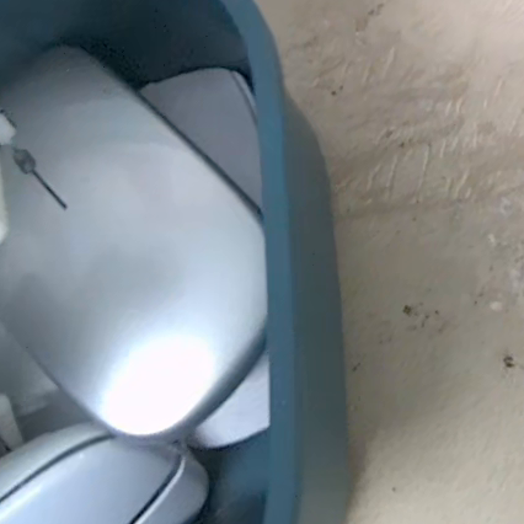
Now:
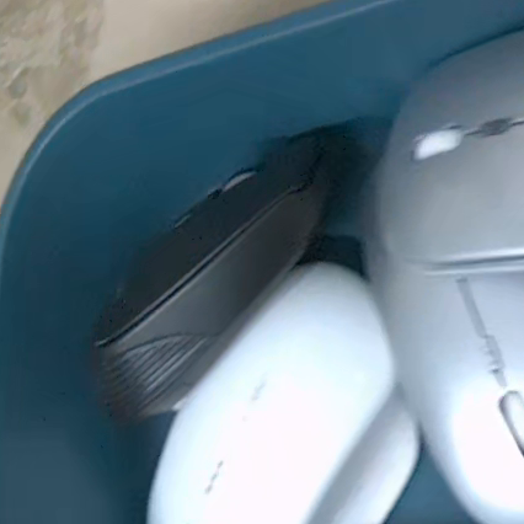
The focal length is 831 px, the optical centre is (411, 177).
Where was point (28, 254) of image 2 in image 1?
out of view
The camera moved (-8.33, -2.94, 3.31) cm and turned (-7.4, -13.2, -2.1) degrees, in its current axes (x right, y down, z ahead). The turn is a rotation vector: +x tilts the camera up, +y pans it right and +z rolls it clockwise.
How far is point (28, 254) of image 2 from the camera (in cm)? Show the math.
In image 1: out of view, so can't triangulate
Depth ≈ 25.4 cm
